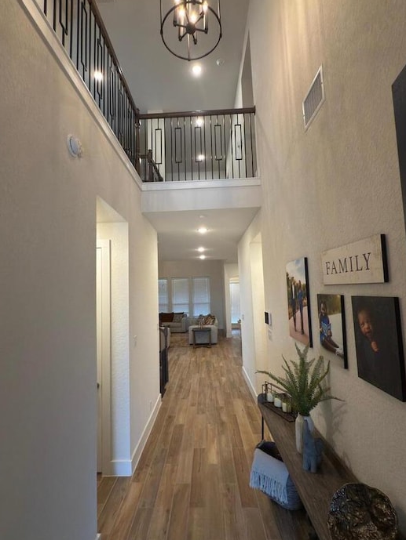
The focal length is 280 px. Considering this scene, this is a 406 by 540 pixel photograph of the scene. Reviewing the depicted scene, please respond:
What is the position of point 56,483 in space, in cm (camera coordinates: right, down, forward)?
(-74, 108, 141)

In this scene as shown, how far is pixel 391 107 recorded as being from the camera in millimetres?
1074

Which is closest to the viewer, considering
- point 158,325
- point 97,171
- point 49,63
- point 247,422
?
point 49,63

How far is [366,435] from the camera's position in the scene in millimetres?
1370

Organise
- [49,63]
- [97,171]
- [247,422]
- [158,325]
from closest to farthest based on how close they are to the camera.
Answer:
1. [49,63]
2. [97,171]
3. [247,422]
4. [158,325]

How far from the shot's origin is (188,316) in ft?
41.8

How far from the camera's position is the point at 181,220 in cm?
413

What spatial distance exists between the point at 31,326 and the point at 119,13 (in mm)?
5053

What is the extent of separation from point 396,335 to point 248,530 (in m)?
2.00

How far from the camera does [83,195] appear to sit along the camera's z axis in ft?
6.13

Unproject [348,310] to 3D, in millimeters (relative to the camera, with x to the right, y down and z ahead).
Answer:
(761, 215, 1510)

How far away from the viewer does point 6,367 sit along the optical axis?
1083 mm

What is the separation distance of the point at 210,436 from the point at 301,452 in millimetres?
2124

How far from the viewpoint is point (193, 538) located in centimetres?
204

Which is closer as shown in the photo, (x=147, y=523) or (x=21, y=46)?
(x=21, y=46)

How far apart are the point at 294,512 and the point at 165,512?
1.03 m

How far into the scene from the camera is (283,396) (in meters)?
2.32

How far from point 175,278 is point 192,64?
8.91 metres

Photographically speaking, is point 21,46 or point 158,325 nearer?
point 21,46

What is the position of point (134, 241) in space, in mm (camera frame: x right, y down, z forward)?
(-796, -326, 3229)

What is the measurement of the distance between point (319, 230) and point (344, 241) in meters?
0.33

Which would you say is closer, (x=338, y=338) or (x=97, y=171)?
(x=338, y=338)

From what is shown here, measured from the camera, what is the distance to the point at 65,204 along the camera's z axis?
5.30ft
